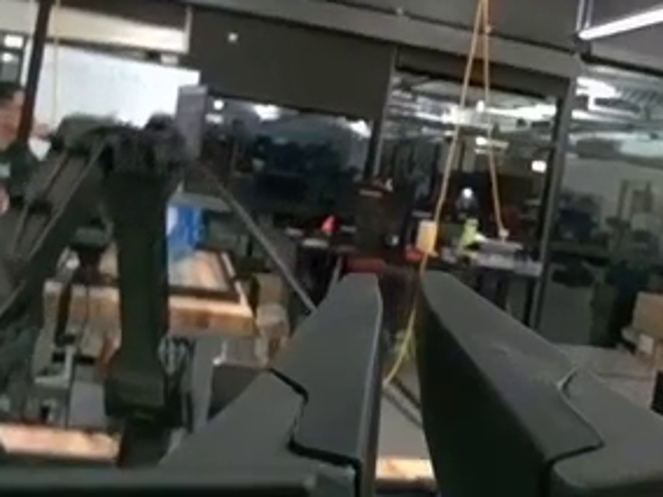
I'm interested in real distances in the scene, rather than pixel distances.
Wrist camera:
Q1. How far from the point at <398, 227> is the point at <374, 43>?
A1. around 1.44 metres

Q2. The point at <470, 400> is how far from the camera?
A2. around 0.08 metres

Q3. What's the length of the vector from the point at <335, 38> to the point at <412, 131>?
A3. around 0.77 metres

Q4. Is the point at <398, 227> nearer the camera than the point at <335, 38>, or is it the reverse?
A4. the point at <398, 227>

Q5. quick check: the point at <412, 131> or the point at <73, 124> closer to cam?
A5. the point at <73, 124>

